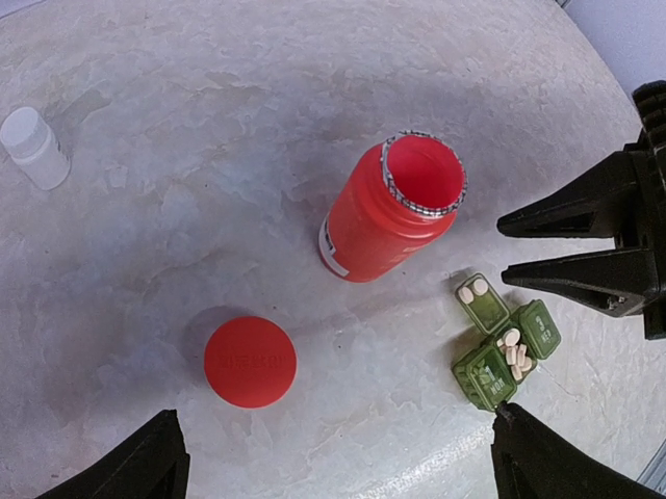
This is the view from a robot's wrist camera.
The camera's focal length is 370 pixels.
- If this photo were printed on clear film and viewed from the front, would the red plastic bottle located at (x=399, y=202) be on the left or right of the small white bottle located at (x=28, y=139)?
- Right
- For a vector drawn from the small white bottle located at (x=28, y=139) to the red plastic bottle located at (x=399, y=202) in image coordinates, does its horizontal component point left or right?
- Right
